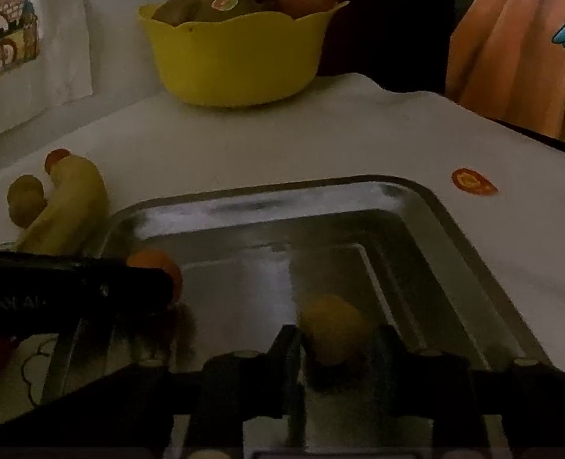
How far from the camera would you say the spot at x=102, y=138 is?
15.3 inches.
How far from the camera would you say the spot at x=165, y=337 is?
7.7 inches.
How far from the camera would you say the spot at x=372, y=306 is?
8.1 inches.
